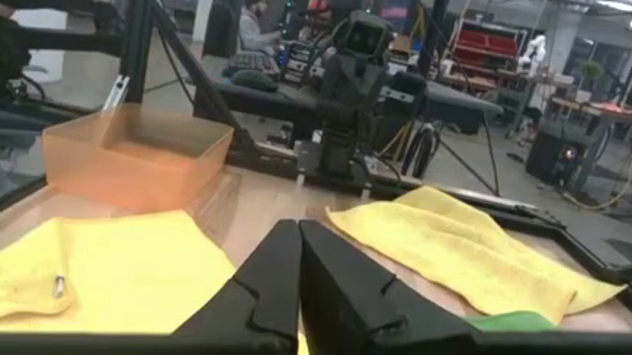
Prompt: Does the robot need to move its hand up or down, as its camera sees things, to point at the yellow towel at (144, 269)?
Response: down

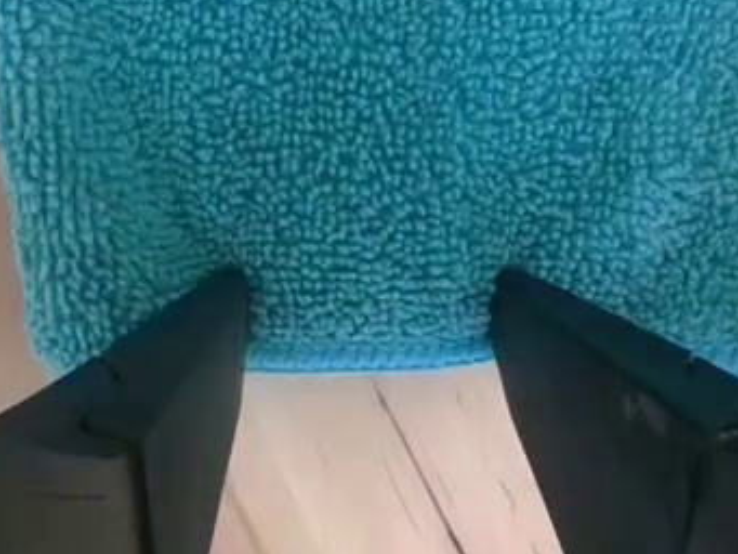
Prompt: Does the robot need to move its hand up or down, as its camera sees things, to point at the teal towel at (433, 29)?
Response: up

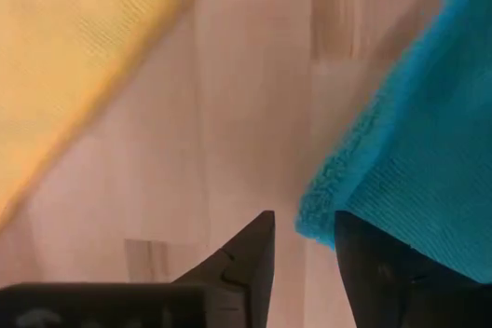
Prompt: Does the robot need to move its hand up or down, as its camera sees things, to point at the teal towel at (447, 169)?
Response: up

